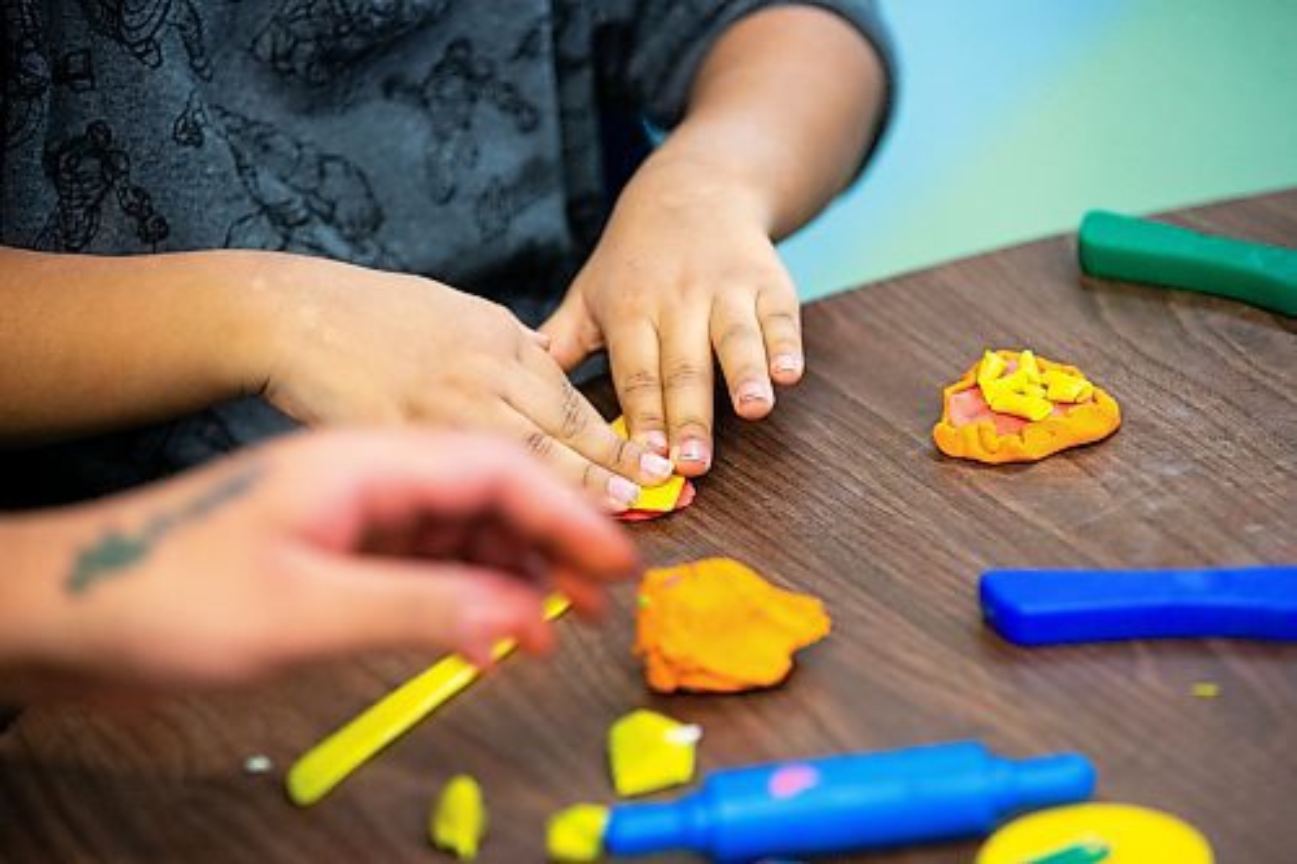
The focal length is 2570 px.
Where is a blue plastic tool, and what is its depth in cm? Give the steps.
Location: (849, 805)
Endpoints: (605, 836), (1093, 774)
Span in pixels = √((1093 - 605)² + (836 - 774)²) = 492 px
Real span ≈ 15.1 cm
Distance = focal length × real span / span in pixels = 2570 × 15.1 / 492 = 78.9 cm
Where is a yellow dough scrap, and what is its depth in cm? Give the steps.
Location: (649, 753)
Endpoints: (608, 758), (696, 743)
Span in pixels = √((696 - 608)² + (758 - 743)²) = 89 px
Real span ≈ 2.9 cm
Distance = focal length × real span / span in pixels = 2570 × 2.9 / 89 = 83.7 cm
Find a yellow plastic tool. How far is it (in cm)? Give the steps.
Location: (390, 720)
Endpoints: (289, 792), (564, 598)
Span in pixels = √((564 - 289)² + (792 - 598)²) = 337 px
Real span ≈ 11.1 cm
Distance = focal length × real span / span in pixels = 2570 × 11.1 / 337 = 84.6 cm
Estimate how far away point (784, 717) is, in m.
0.848
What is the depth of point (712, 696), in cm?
86.0
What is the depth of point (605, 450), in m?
1.000
